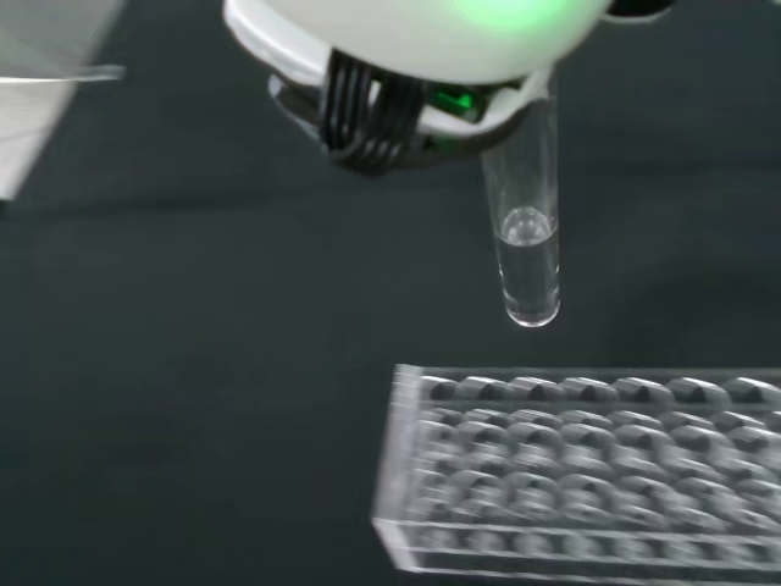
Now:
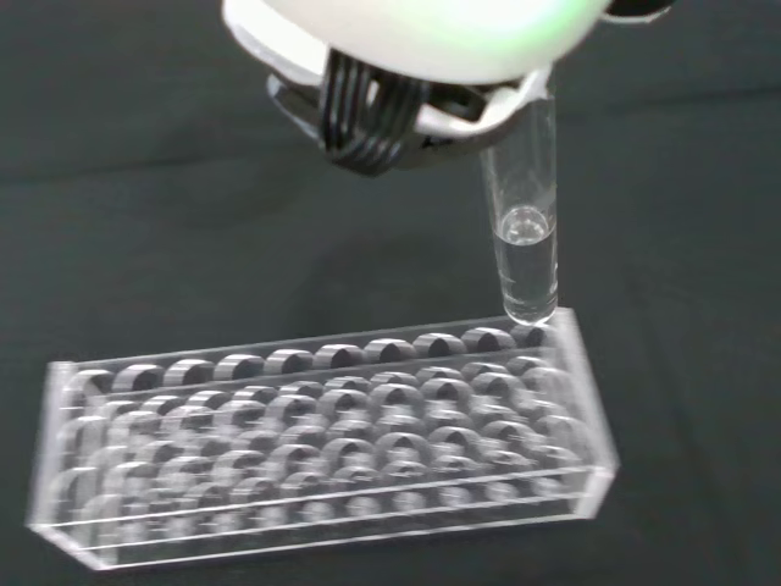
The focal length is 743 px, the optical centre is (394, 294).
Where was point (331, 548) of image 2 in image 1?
out of view
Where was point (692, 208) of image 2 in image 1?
out of view
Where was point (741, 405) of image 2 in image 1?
out of view
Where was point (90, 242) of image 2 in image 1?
[408, 253]
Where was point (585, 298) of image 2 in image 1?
out of view
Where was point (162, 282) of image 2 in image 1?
[477, 297]
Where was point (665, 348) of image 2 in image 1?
out of view
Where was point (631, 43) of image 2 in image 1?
out of view
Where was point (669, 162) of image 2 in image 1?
out of view
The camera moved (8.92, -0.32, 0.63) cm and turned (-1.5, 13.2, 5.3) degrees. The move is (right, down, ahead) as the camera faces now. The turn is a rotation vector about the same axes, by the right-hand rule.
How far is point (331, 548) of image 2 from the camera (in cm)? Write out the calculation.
Match in image 1: out of view, so can't triangulate
Estimated depth ~ 38.1 cm
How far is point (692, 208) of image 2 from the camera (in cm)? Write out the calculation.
Match in image 1: out of view, so can't triangulate
Estimated depth ~ 49.4 cm
